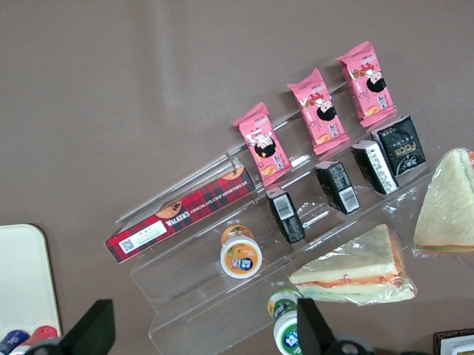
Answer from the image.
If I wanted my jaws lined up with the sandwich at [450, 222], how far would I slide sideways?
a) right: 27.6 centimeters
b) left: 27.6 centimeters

a) right: 27.6 centimeters

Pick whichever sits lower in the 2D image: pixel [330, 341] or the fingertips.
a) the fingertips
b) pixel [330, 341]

b) pixel [330, 341]

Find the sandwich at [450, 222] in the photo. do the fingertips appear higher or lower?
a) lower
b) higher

a) lower

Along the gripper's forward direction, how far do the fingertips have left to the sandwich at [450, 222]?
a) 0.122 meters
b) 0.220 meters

b) 0.220 meters

